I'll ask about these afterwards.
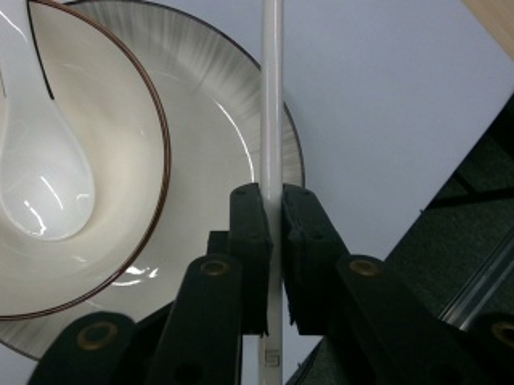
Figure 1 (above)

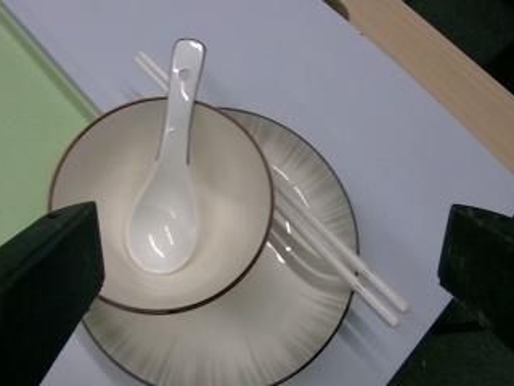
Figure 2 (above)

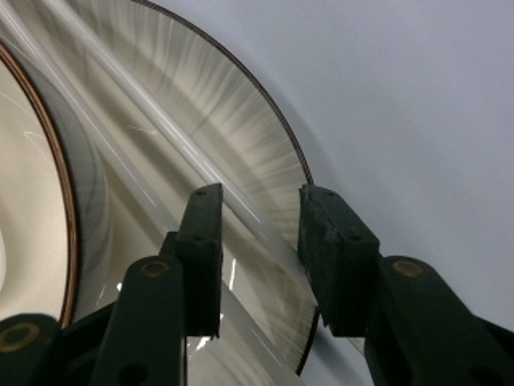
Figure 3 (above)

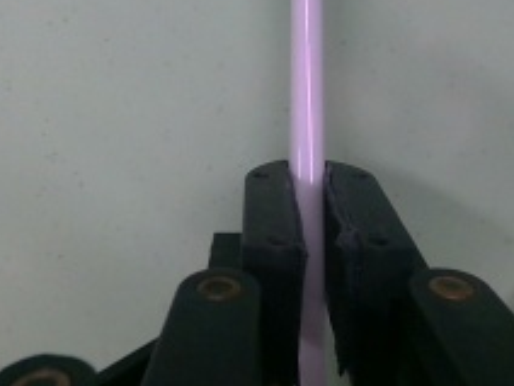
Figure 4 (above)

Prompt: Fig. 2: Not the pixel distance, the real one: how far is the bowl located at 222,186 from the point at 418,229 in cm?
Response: The actual distance between the bowl located at 222,186 and the point at 418,229 is close to 15.6 centimeters.

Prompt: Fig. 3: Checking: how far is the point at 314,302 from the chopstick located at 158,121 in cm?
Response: Straight-line distance, the point at 314,302 to the chopstick located at 158,121: 7.3 centimeters.

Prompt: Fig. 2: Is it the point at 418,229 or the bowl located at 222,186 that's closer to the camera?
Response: Between the bowl located at 222,186 and the point at 418,229, the nearer to the camera turns out to be the bowl located at 222,186.

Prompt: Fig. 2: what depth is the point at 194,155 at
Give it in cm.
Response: By my estimate, the point at 194,155 is 22.5 centimeters from the camera.

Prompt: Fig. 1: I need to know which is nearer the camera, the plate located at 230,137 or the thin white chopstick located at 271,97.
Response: Of the plate located at 230,137 and the thin white chopstick located at 271,97, the one in front from the camera's view is the thin white chopstick.

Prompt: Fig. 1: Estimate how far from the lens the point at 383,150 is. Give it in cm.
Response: The range from the camera to the point at 383,150 is 22.2 centimeters.

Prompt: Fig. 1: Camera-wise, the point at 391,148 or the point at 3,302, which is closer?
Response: For the point at 391,148 versus the point at 3,302, closer to the camera is the point at 3,302.

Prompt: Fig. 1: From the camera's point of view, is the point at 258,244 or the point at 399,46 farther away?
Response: Of the point at 399,46 and the point at 258,244, the camera is farther from the point at 399,46.

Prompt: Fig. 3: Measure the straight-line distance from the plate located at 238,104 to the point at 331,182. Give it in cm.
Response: The straight-line distance between the plate located at 238,104 and the point at 331,182 is 5.3 centimeters.

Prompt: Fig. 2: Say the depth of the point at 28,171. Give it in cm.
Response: Along the camera's viewing axis, the point at 28,171 is 23.6 centimeters out.

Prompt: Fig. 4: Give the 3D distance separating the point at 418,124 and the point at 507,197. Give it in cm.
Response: The distance separating the point at 418,124 and the point at 507,197 is roughly 2.3 centimeters.

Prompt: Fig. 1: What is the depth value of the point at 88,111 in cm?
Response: The point at 88,111 lies at roughly 17.0 centimeters from the camera.

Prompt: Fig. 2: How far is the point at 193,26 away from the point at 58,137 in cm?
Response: Going straight from the point at 193,26 to the point at 58,137 covers 14.9 centimeters.

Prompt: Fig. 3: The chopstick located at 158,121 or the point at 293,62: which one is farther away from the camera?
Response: As for the chopstick located at 158,121 and the point at 293,62, the farther away is the point at 293,62.

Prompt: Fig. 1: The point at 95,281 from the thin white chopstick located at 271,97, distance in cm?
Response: The point at 95,281 and the thin white chopstick located at 271,97 sit about 9.5 centimeters from each other.

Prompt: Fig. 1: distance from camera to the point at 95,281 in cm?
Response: The camera is separated from the point at 95,281 by 13.1 centimeters.

